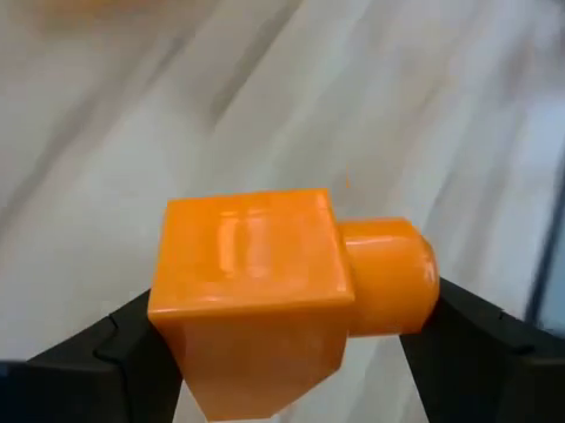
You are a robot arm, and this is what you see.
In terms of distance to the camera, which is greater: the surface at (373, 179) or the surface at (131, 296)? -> The surface at (373, 179)
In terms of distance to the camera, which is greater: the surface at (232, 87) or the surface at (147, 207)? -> The surface at (232, 87)
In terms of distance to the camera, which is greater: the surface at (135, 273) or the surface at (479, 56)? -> The surface at (479, 56)
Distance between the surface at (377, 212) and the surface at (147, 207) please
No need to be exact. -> 165 mm
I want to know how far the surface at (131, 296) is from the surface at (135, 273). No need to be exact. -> 13 mm
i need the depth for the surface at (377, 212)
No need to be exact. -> 287 mm
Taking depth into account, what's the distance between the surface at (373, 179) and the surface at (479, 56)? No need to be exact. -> 190 mm
